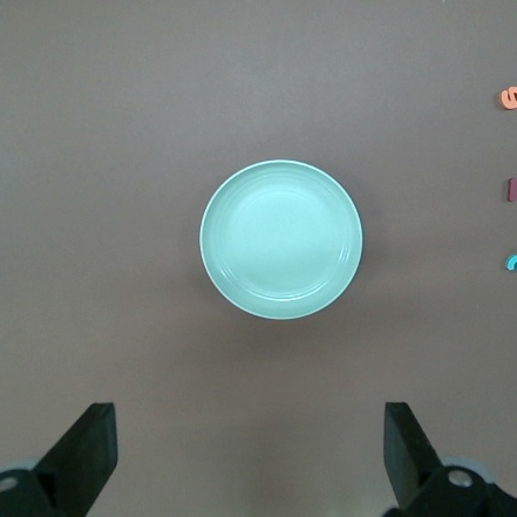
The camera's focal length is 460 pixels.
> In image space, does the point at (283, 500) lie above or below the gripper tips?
below
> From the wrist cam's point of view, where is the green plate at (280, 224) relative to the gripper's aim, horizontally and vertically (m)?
0.010 to the right; 0.047 up
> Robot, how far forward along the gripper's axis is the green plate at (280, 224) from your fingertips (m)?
0.409
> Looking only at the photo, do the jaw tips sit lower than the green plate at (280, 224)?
yes
